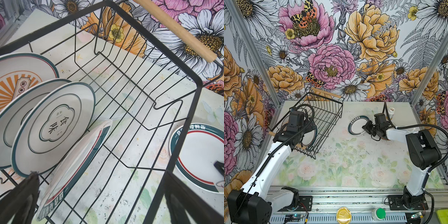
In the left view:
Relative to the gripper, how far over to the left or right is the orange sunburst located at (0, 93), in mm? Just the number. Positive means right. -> -158
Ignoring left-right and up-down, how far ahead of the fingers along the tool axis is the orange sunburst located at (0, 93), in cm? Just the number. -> 13
